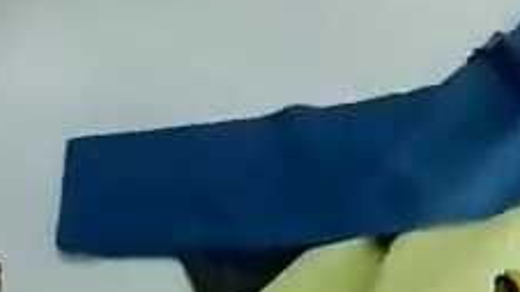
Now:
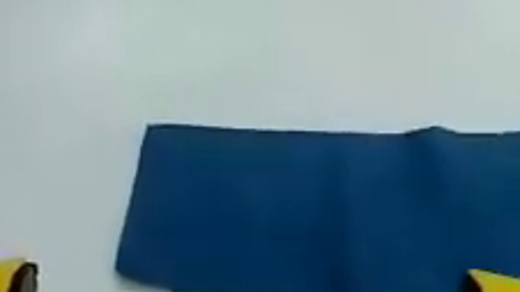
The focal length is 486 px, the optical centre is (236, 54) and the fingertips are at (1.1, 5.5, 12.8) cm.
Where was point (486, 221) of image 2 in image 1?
[344, 171]
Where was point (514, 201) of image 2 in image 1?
[368, 153]
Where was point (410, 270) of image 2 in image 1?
[283, 214]
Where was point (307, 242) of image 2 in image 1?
[199, 205]
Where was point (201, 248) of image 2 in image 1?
[119, 221]
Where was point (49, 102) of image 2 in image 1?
out of view
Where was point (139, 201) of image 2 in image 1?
[68, 196]
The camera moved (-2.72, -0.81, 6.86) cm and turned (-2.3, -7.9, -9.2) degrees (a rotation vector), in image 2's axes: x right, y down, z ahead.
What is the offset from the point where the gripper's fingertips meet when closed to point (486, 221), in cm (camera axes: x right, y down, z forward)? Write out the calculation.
Same point in image 1: (344, 171)
Lens distortion: too large to triangulate
Depth by eye ≈ 18.6 cm
Right of the camera ≈ 11.1 cm
Down from the camera ≈ 7.4 cm
From the fingertips = (right, down, depth) - fingertips = (11.1, 7.4, 18.6) - (1.1, 5.5, 12.8) = (10.0, 1.9, 5.8) cm
If I closed now, would that point be between the fingertips? no
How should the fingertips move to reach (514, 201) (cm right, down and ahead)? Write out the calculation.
Same point in image 1: (368, 153)
Lens distortion: too large to triangulate
Depth by eye ≈ 19.1 cm
Right of the camera ≈ 12.8 cm
Down from the camera ≈ 6.8 cm
From the fingertips = (right, down, depth) - fingertips = (12.8, 6.8, 19.1) - (1.1, 5.5, 12.8) = (11.7, 1.3, 6.3) cm
If I closed now, would that point be between the fingertips? no
